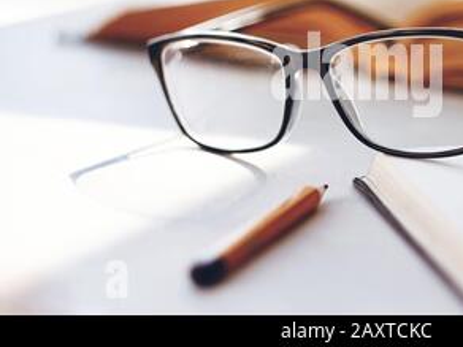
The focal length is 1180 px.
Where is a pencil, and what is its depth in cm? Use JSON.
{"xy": [257, 236], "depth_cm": 36.9}
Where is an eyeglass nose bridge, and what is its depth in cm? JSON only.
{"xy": [306, 61], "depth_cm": 45.4}
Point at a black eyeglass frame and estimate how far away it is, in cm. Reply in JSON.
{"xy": [329, 51], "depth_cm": 45.1}
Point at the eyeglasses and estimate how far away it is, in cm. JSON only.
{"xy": [352, 80], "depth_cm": 48.8}
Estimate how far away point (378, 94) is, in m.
0.510
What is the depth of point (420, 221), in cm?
37.5
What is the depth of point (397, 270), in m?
0.363
